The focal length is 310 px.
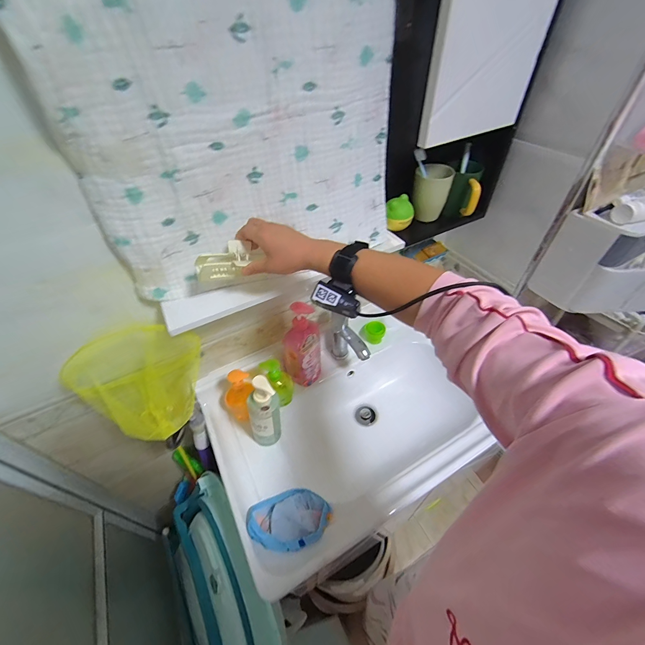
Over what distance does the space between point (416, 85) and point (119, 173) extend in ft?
1.534

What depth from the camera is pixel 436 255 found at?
0.832m

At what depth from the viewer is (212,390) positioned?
0.780 meters

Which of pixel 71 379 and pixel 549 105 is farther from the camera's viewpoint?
pixel 549 105

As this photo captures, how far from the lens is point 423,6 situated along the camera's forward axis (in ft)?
1.430

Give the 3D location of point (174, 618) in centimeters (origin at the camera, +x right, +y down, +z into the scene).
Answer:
(-47.5, 95.3, 99.3)

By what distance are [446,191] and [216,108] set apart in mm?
479

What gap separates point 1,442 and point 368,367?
0.843 m

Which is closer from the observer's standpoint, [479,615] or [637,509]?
[637,509]

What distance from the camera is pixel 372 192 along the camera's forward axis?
23.99 inches

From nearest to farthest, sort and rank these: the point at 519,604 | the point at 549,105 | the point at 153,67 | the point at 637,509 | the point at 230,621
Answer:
the point at 637,509
the point at 519,604
the point at 153,67
the point at 549,105
the point at 230,621

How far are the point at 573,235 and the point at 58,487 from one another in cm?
127.6

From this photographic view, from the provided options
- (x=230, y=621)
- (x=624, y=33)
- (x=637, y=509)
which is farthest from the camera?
(x=230, y=621)

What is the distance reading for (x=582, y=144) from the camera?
0.570m

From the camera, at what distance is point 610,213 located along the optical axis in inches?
22.88

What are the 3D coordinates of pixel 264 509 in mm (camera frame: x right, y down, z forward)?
(-119, 383, 633)

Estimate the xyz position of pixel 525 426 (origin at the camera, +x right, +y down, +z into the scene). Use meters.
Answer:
(0.156, 0.080, 0.238)

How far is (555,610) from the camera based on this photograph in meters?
0.182

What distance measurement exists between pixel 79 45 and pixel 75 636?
3.316ft

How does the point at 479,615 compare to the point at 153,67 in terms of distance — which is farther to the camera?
the point at 153,67

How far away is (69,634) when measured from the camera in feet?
2.024

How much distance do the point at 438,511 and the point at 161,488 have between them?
3.670 feet

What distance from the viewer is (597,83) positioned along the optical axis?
19.92 inches
